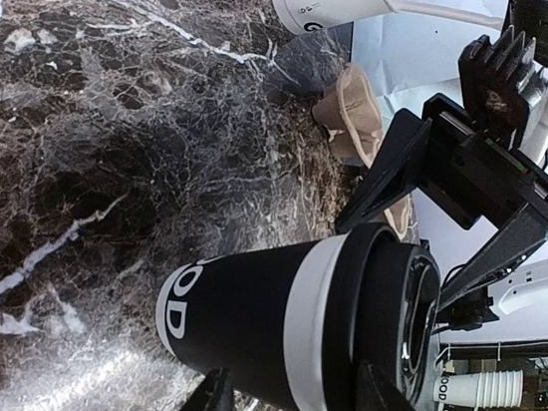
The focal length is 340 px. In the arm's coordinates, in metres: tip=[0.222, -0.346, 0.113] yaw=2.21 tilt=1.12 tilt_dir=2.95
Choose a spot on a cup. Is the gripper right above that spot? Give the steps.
Cup: pixel (291, 316)
Spot straight below the gripper: (123, 338)
Offset right in the picture ≈ 0.012 m
Offset up in the picture ≈ 0.019 m
Picture right, in the arm's axes = (cos(yaw), sin(yaw)) = (cos(2.21), sin(2.21)) = (-0.597, 0.803)
Picture up, in the arm's axes = (-sin(yaw), cos(yaw)) = (-0.803, -0.597)
Move = offset right * picture right + offset up * picture up = 0.012 * (-0.597, 0.803) + 0.019 * (-0.803, -0.597) = (-0.022, -0.002) m
Goal = tip + move = (0.222, -0.346) + (-0.022, -0.002) = (0.200, -0.348) m
Distance to move = sqrt((-0.022)^2 + (-0.002)^2) = 0.022 m
Lined up (within 0.02 m)? 0.022 >= 0.02, so no
